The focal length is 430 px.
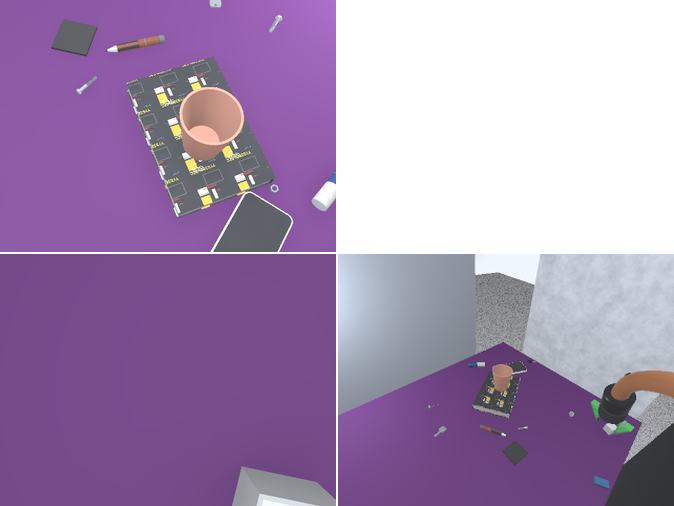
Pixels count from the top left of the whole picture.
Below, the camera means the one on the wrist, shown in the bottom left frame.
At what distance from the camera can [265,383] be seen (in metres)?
0.15

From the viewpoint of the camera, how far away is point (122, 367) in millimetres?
152

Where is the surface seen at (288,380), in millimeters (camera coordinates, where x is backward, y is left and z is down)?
(-155, -43, 0)

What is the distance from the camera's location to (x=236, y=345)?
153 millimetres

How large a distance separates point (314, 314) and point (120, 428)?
8.0cm

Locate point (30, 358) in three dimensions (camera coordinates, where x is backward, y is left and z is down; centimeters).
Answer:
(-15.1, 4.8, -0.7)

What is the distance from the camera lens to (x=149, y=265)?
0.15m

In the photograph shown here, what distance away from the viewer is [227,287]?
0.494 ft

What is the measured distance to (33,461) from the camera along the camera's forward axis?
0.509ft

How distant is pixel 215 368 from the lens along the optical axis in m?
0.15

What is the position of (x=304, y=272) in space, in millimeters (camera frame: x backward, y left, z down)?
(-151, -48, -38)

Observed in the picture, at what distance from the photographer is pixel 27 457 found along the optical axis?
6.10 inches

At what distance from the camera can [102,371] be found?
0.500ft
